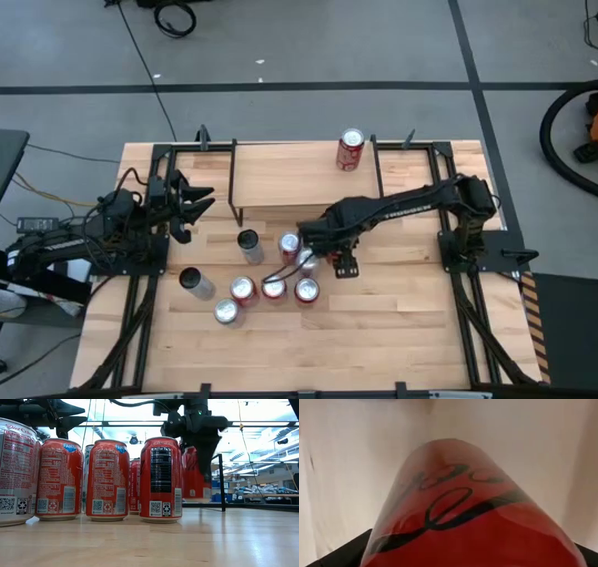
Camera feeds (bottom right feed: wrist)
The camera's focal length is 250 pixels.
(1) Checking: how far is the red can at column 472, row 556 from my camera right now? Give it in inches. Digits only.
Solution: 2.3
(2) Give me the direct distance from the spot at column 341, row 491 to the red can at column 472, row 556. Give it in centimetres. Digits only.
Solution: 15.7
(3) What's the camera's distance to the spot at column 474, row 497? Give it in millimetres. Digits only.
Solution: 76
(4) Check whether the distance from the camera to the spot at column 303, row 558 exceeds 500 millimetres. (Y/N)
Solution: N
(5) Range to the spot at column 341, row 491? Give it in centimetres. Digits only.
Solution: 18.8
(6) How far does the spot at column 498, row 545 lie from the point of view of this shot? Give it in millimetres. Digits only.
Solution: 60
